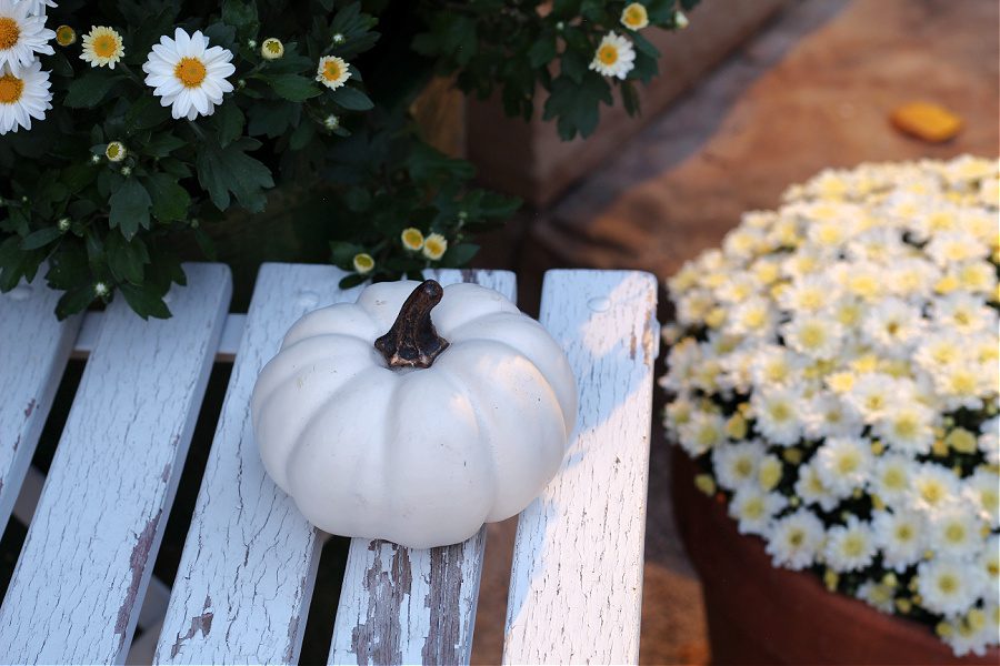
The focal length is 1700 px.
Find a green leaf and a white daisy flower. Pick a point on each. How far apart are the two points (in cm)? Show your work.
Green leaf: at (233, 174), depth ≈ 82.0 cm
White daisy flower: at (189, 73), depth ≈ 78.4 cm
Difference across the image ≈ 4.6 cm
Depth difference = 82.0 − 78.4 = 3.6 cm
Straight-line distance = √(difference across the image² + depth difference²) = √(4.6² + 3.6²) = 5.8 cm
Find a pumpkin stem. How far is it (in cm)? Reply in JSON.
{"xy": [415, 331], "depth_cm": 78.4}
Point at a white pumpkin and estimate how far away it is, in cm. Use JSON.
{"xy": [413, 413], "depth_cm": 76.0}
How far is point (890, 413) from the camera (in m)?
0.940
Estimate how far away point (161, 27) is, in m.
0.807
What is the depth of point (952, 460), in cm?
96.7
